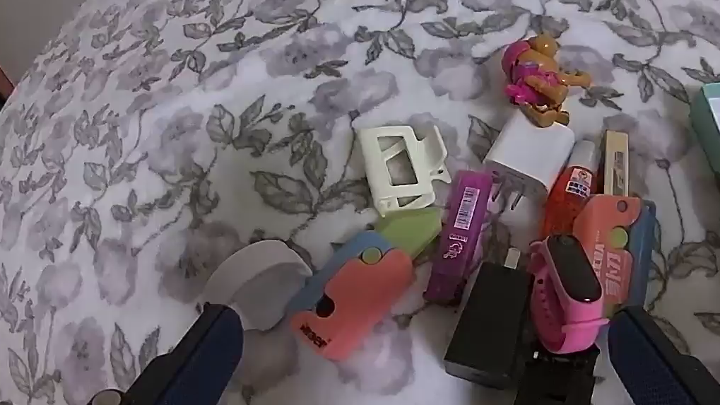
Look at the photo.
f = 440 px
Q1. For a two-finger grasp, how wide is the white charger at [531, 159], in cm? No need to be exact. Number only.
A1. 4

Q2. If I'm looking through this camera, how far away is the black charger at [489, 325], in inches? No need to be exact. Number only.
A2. 7

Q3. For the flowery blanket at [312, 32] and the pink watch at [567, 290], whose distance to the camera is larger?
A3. flowery blanket

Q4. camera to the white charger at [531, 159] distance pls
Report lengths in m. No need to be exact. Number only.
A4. 0.24

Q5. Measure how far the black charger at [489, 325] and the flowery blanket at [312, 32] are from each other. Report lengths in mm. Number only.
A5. 288

